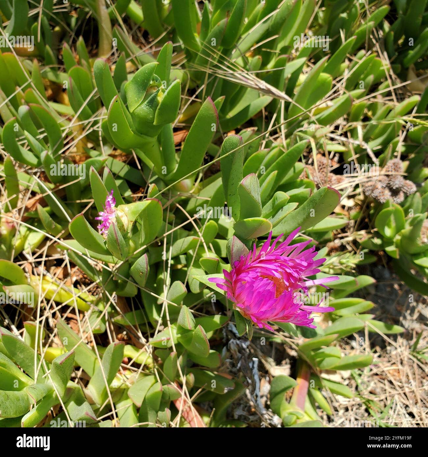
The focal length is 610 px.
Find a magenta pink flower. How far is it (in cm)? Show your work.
Position in the image: (274, 283)
Opposite edges: (219, 287), (337, 276)
Apparent size = √((337 - 219)² + (287 - 276)²) = 119 px
Real size ≈ 7.5 cm
Distance from the camera = focal length · real size / apparent size = 610 · 7.5 / 119 = 38.4 cm
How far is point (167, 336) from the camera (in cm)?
42.7
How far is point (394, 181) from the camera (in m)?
0.524
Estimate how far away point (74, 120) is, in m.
0.477
